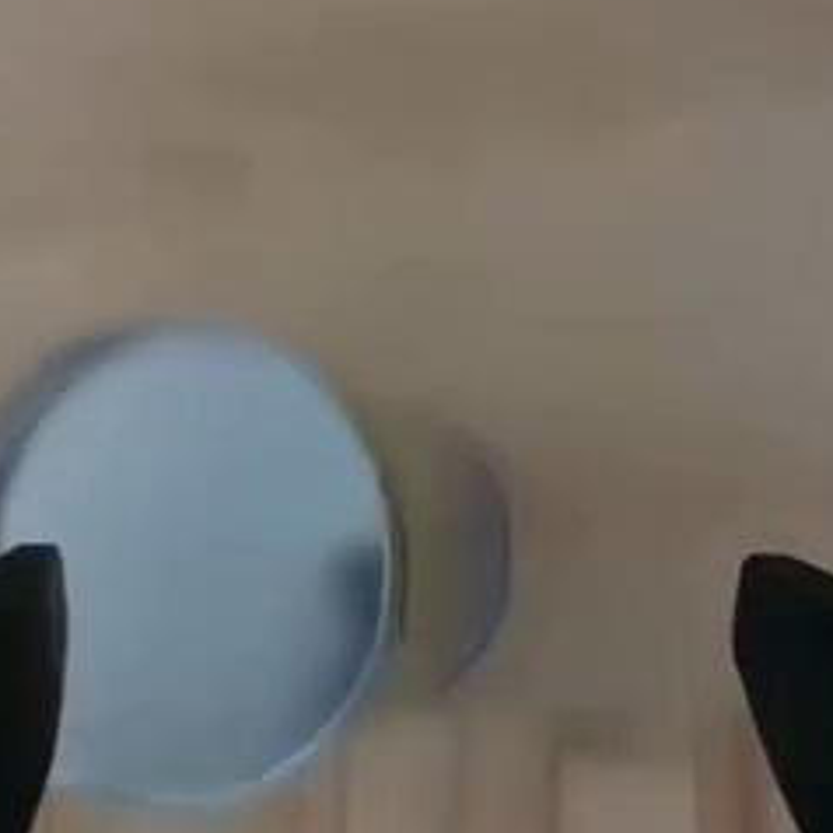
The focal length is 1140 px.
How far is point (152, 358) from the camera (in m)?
0.15
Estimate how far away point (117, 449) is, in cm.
15.5
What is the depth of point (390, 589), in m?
0.14
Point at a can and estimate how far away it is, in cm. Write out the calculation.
Position in the image: (267, 512)
Edge pixels: (113, 335), (335, 740)
Size in pixels = sqrt((335 - 113)^2 + (740 - 335)^2) = 462 px
Actual size: about 6.2 cm
Depth = focal length * actual size / size in pixels = 1140 * 6.2 / 462 = 15.3 cm
